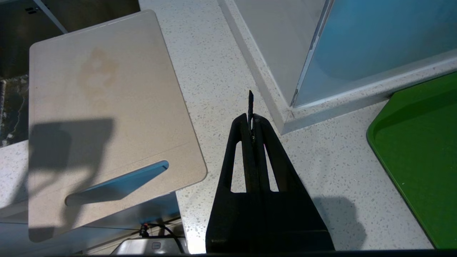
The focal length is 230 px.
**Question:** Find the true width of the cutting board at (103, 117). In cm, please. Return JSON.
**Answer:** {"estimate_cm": 24.9}

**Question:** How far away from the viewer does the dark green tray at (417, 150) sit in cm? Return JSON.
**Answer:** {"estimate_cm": 32.6}

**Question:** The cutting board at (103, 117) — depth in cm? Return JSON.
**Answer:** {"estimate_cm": 36.8}

